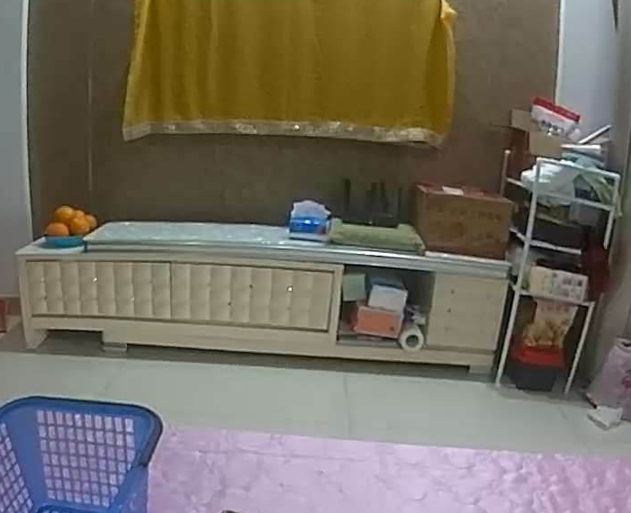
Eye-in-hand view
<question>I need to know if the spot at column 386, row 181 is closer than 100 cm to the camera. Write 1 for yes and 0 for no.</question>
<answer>0</answer>
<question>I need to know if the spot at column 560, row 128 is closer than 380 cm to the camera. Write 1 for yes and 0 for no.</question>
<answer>1</answer>
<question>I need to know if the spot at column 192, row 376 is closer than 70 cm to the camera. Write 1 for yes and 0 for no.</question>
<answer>0</answer>
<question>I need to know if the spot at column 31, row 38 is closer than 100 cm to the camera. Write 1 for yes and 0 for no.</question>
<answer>0</answer>
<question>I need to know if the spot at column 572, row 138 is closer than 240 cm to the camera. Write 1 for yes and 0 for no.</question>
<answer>1</answer>
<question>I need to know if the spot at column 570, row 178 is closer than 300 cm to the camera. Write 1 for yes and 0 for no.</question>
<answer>1</answer>
